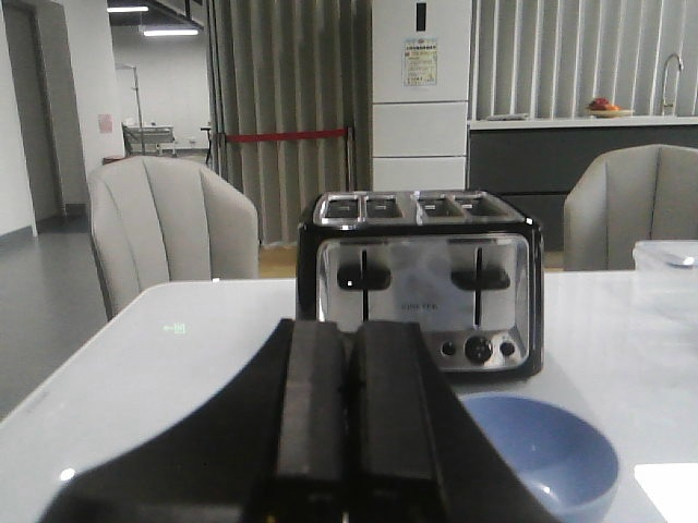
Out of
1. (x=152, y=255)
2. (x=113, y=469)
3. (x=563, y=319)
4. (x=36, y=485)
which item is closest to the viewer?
(x=113, y=469)

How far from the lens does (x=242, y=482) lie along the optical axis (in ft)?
0.209

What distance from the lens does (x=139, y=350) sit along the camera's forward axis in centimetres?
67.7

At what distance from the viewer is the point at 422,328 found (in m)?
0.572

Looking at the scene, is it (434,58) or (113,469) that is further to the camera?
(434,58)

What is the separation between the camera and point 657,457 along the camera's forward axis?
45.1cm

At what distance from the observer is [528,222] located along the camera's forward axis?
0.535 m

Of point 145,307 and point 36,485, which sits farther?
point 145,307

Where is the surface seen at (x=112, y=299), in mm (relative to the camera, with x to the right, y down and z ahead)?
(-639, 167, 1450)

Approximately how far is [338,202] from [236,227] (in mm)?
1039

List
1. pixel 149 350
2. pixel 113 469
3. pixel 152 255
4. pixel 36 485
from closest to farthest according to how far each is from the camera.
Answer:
pixel 113 469
pixel 36 485
pixel 149 350
pixel 152 255

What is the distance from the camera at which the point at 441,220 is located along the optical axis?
0.541m

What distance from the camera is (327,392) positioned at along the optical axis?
3.56 inches

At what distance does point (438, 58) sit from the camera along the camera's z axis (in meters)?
3.249

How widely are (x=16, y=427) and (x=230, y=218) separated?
3.854ft

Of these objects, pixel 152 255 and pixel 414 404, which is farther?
pixel 152 255

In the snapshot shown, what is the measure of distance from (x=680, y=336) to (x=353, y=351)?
718 mm

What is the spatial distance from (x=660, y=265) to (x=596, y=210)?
0.958m

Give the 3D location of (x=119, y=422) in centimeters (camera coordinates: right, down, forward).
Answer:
(-22.1, 17.8, 51.8)

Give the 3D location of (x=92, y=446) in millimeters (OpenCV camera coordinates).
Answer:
(-230, 187, 481)

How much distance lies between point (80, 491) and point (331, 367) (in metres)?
0.047

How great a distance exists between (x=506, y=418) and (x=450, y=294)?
0.462 feet

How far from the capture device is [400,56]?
10.702 ft
